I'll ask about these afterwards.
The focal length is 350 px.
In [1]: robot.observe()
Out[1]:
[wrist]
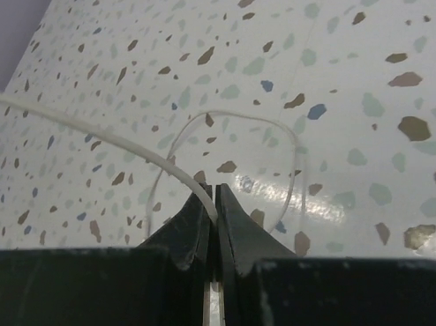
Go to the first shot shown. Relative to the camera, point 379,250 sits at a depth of 22 centimetres.
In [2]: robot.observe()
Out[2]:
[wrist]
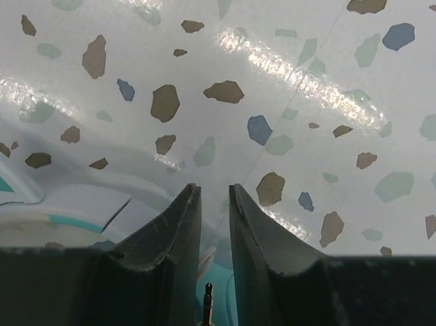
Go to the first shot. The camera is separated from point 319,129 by 27 centimetres.
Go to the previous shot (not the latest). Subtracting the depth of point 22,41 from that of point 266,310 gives -65 centimetres.
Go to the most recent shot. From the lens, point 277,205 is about 19 centimetres away.
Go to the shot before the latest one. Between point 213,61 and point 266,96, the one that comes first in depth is point 266,96.
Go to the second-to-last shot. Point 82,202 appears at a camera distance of 40 centimetres.
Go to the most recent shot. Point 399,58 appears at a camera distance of 17 centimetres.
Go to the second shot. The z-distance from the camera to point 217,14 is 16 centimetres.
